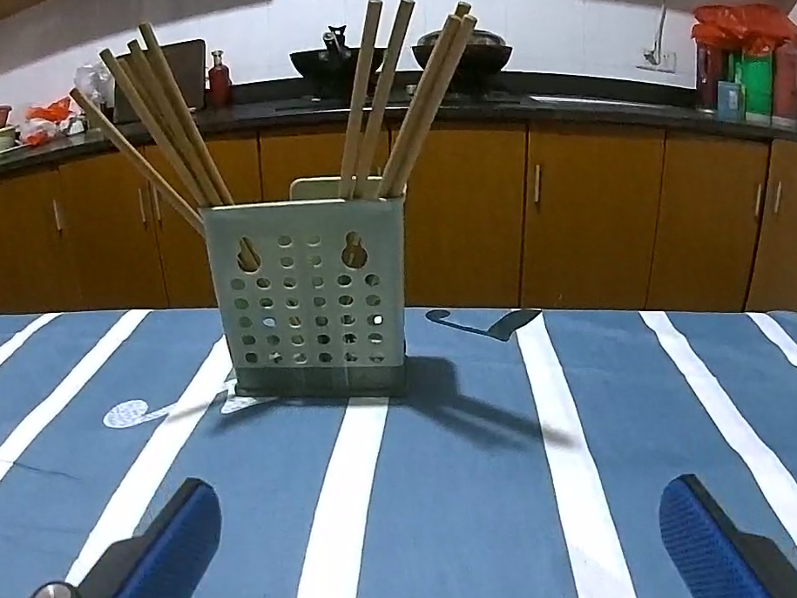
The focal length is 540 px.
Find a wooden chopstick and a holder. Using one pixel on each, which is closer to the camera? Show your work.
Wooden chopstick: pixel (360, 71), depth ≈ 25.6 cm
Holder: pixel (312, 323), depth ≈ 35.7 cm
Compare the depths: 25.6 < 35.7
Answer: wooden chopstick
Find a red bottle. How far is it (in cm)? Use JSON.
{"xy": [219, 79], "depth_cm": 175.5}
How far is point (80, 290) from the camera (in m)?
1.59
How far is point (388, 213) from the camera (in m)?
0.32
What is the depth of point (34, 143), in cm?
162.4
